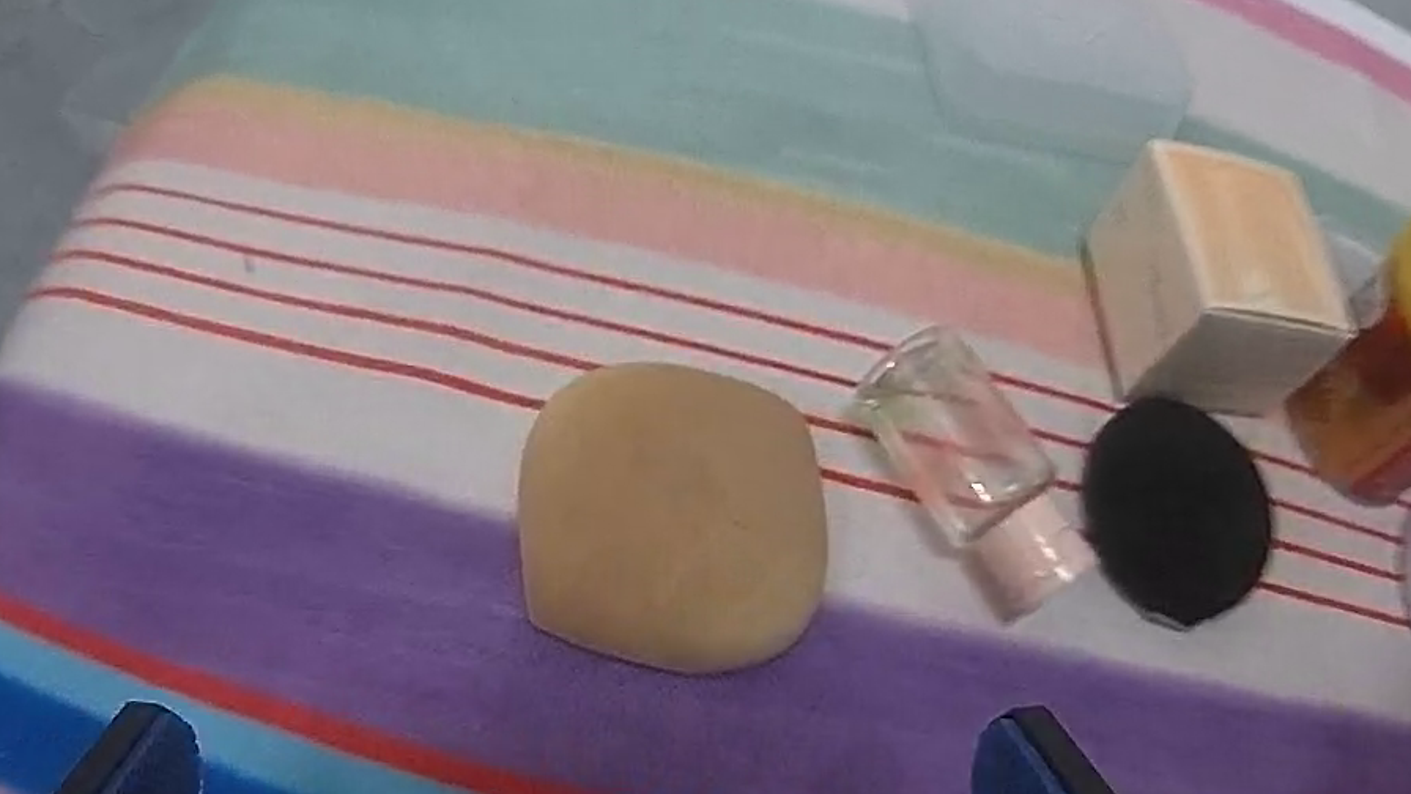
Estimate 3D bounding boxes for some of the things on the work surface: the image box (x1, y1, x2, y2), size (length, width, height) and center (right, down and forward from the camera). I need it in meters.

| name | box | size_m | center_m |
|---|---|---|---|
| beige rounded pad | [518, 364, 827, 674] | [0.059, 0.058, 0.016] | [-0.006, 0.025, 0.192] |
| clear glass bottle | [850, 328, 1094, 614] | [0.060, 0.027, 0.022] | [0.056, 0.018, 0.201] |

